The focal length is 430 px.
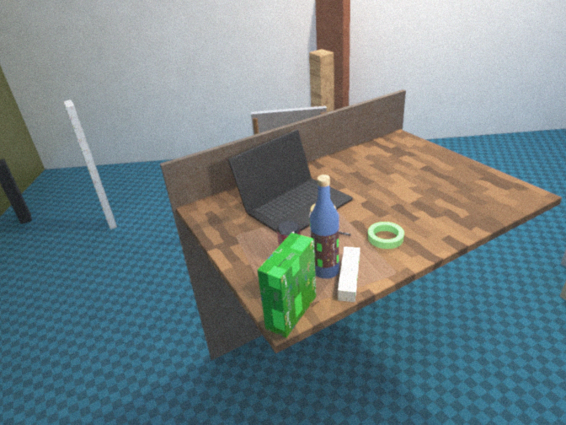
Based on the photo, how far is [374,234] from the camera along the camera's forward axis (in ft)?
4.43

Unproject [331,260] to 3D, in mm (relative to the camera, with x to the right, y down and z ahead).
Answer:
(131, 131, 1166)

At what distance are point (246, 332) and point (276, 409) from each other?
0.40m

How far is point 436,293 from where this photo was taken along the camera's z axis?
2316 mm

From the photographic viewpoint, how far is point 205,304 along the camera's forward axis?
6.125 feet

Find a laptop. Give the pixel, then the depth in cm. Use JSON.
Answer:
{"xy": [279, 182], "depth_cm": 156.2}

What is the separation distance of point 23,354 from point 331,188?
5.938ft

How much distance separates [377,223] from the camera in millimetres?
1360

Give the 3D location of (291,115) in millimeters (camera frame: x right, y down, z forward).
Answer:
(44, -540, 2398)

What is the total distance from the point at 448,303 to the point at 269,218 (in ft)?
4.23

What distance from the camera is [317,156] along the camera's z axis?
1.81 m

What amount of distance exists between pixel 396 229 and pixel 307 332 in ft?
1.52

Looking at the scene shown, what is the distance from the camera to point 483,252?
255.9 cm

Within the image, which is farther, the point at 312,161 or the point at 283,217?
the point at 312,161

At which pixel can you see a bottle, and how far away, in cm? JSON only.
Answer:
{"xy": [325, 232], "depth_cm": 111.0}

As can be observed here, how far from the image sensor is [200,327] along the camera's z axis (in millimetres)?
2226

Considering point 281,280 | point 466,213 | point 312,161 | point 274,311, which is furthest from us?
point 312,161

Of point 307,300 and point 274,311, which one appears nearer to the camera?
point 274,311

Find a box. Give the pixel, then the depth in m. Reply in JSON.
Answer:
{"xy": [287, 283], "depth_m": 0.967}

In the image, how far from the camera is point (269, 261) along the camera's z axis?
977mm
